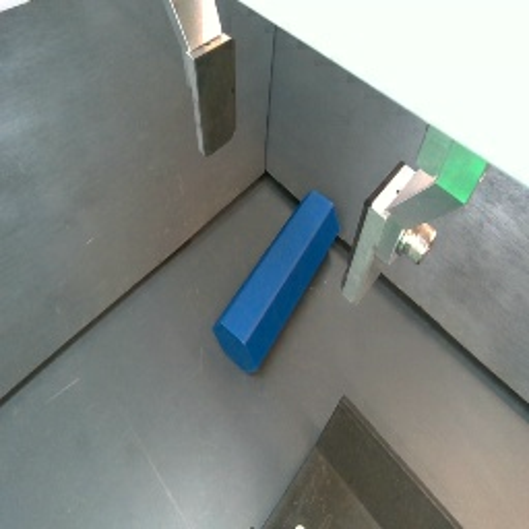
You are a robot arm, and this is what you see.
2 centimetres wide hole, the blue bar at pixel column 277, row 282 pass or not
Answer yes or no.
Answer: No
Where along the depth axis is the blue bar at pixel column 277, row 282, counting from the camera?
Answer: Around 11.3 inches.
